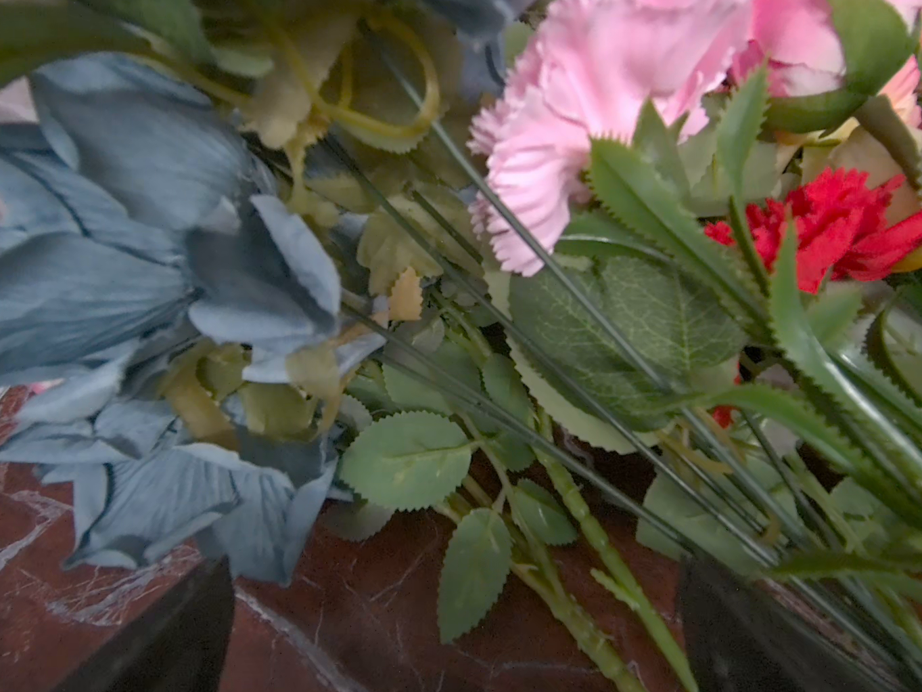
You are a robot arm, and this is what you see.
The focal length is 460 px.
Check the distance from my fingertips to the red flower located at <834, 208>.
From the end effector fingertips to the red flower located at <834, 208> it is 12 cm.
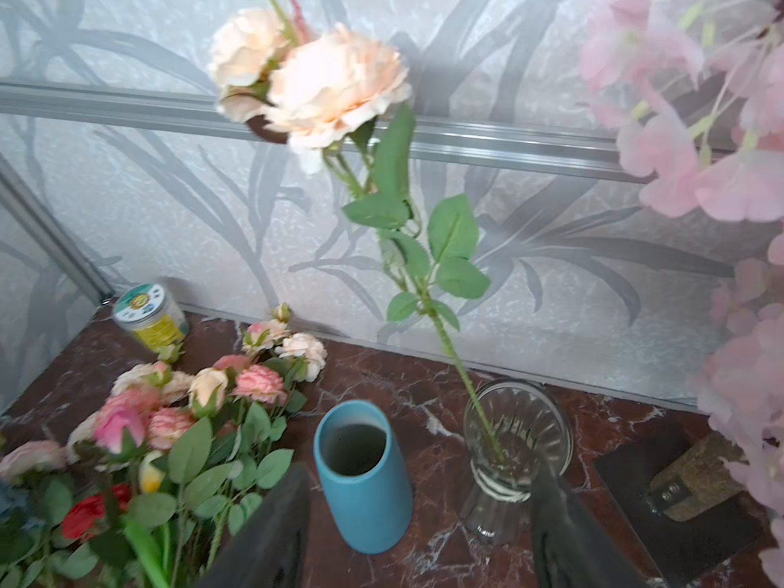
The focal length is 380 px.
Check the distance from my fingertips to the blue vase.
From the end effector fingertips to the blue vase it is 34 cm.
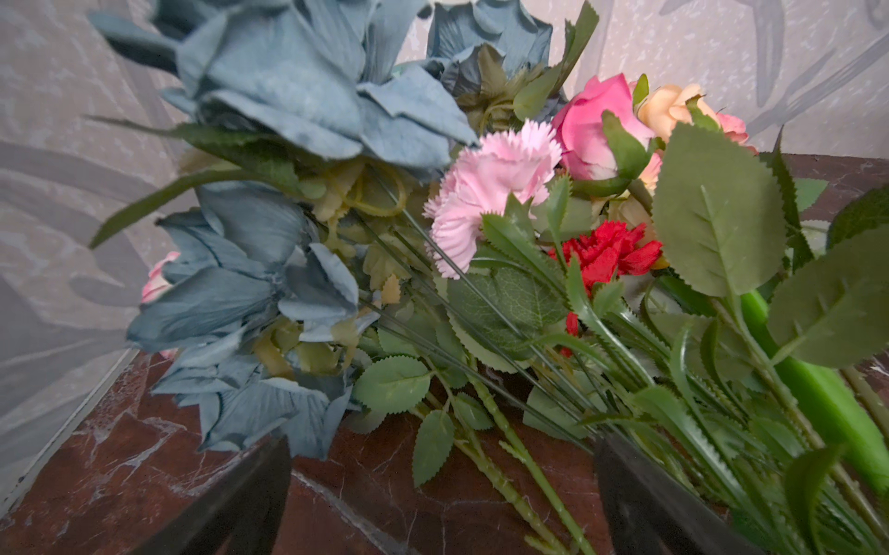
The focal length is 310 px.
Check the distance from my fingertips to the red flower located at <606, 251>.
From the end effector fingertips to the red flower located at <606, 251> it is 10 cm.
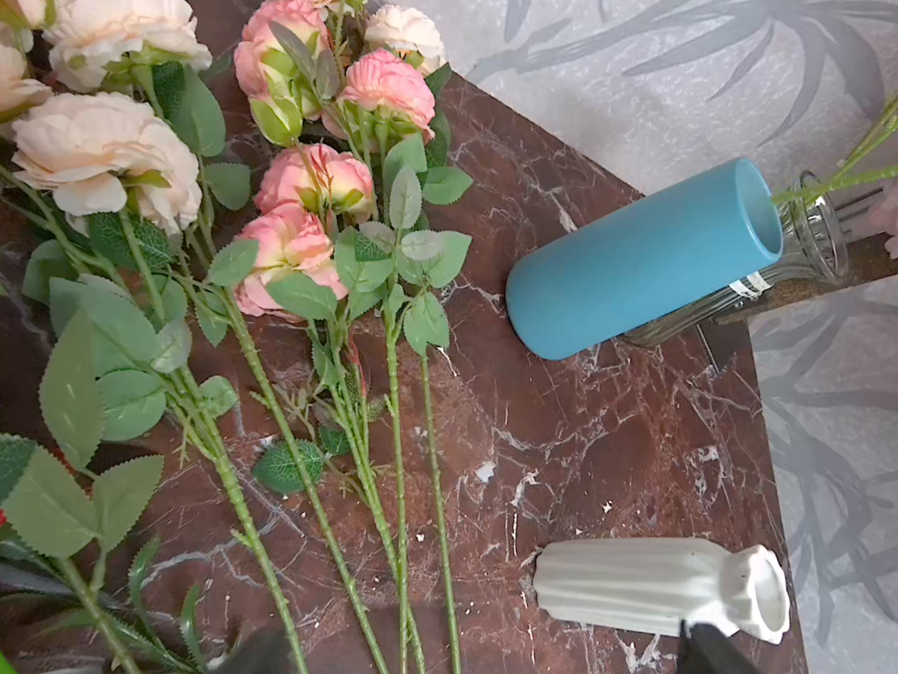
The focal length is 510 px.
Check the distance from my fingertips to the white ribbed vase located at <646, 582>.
From the end effector fingertips to the white ribbed vase located at <646, 582> it is 29 cm.
